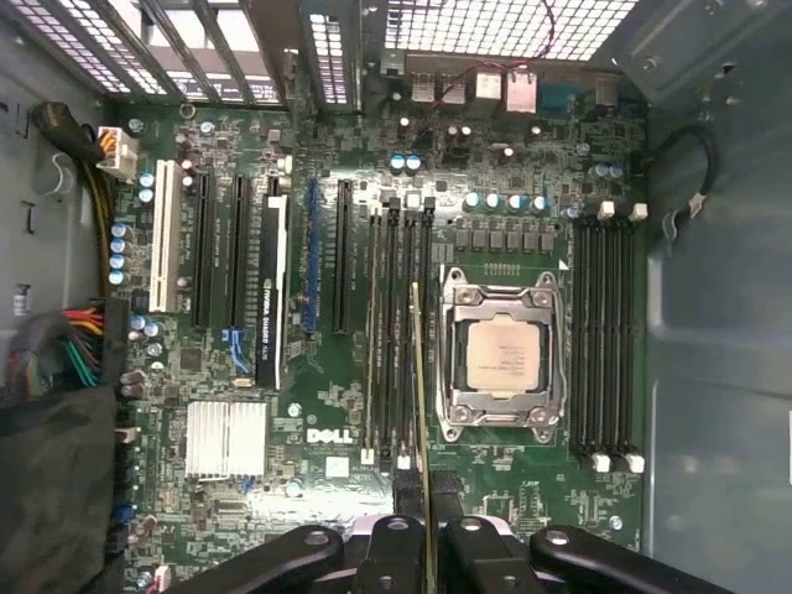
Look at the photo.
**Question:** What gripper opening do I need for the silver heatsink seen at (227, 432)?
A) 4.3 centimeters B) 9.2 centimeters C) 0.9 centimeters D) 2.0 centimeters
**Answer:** A

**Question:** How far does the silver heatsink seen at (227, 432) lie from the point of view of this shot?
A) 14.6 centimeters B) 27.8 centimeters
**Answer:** B

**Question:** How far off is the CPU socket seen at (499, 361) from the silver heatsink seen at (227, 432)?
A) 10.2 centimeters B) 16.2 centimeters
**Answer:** B

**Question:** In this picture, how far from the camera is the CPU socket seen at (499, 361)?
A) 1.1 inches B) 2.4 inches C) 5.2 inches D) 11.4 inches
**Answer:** D

